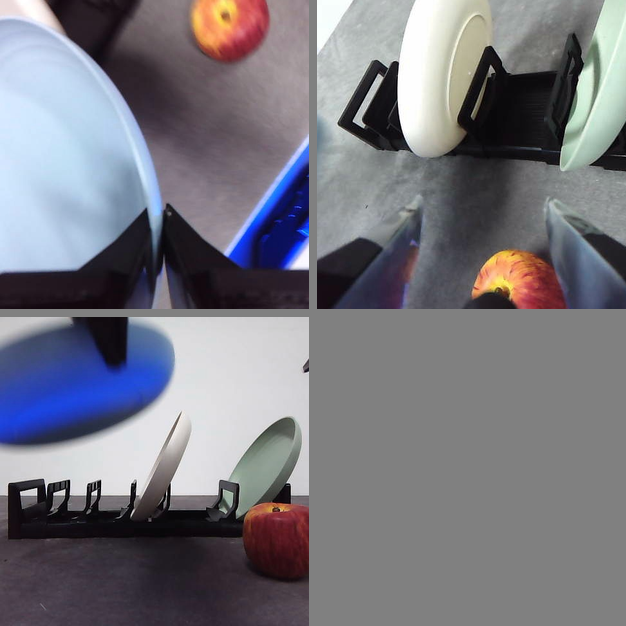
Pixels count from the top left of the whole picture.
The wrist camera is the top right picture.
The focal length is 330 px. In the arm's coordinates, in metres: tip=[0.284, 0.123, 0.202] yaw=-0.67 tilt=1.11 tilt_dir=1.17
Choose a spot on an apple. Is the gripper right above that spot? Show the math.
Apple: at (519, 286)
Going straight down, the gripper lands at: (594, 307)
Gap right in the picture ≈ -0.039 m
Gap up in the picture ≈ 0.005 m
Picture right, in the arm's axes = (cos(yaw), sin(yaw)) = (cos(-0.67), sin(-0.67)) = (0.784, -0.621)
Picture up, in the arm's axes = (-sin(yaw), cos(yaw)) = (0.621, 0.784)
Move = gap right × picture right + gap up × picture up = -0.039 × (0.784, -0.621) + 0.005 × (0.621, 0.784) = (-0.027, 0.028) m
New position = tip + move = (0.284, 0.123) + (-0.027, 0.028) = (0.257, 0.151) m
Distance to move = √((-0.027)² + 0.028²) = 0.039 m
Lined up (within 0.02 m)? 0.039 ≥ 0.02, so no
